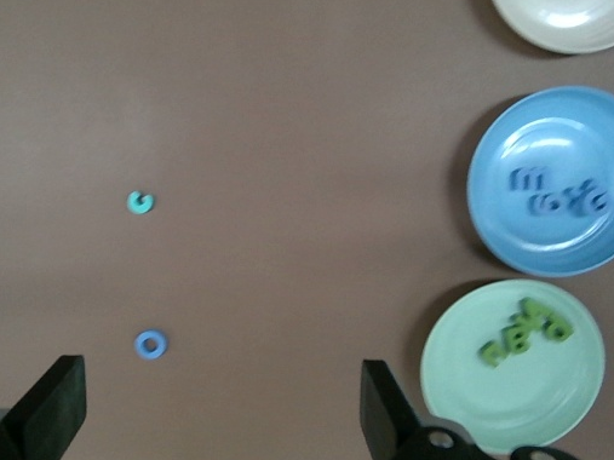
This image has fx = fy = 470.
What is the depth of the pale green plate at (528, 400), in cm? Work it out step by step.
True span ≈ 19.5 cm
Opposite edges: (444, 314), (585, 413)
Span in the image = √((585 − 444)² + (413 − 314)²) = 172 px
Distance = focal length × true span / span in the image = 470 × 19.5 / 172 = 53.3 cm
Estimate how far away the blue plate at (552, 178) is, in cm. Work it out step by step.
True span ≈ 19.8 cm
Opposite edges: (552, 88), (552, 276)
Span in the image = 276 − 88 = 188 px
Distance = focal length × true span / span in the image = 470 × 19.8 / 188 = 49.5 cm
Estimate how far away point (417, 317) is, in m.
0.53
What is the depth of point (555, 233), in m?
0.51
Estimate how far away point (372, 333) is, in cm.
53.1
